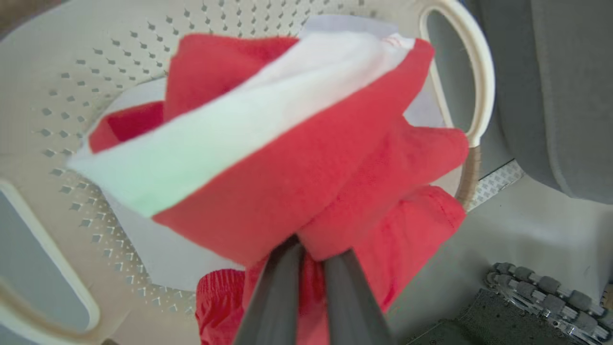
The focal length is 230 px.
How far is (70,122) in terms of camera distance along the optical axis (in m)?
0.17

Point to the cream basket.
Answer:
(72, 96)

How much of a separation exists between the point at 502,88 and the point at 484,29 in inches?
3.09

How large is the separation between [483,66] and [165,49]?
241 mm

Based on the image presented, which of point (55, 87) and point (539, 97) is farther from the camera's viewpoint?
point (539, 97)

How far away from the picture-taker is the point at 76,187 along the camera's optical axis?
17.5cm

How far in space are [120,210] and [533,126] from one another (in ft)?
1.52

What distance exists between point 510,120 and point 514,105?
23 millimetres

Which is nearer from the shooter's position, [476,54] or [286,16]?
[476,54]

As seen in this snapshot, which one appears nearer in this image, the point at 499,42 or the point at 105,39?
the point at 105,39

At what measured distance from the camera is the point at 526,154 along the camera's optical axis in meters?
0.30

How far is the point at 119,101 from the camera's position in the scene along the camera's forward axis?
201 millimetres

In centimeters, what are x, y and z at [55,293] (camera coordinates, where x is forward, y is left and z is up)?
(24.8, 28.5, -12.6)

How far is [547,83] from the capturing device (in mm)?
243

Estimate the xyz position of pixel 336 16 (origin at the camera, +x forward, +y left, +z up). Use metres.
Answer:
(0.208, -0.027, 0.150)

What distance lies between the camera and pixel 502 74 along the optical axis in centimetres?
28.8

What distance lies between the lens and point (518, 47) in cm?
25.4

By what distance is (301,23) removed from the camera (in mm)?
225
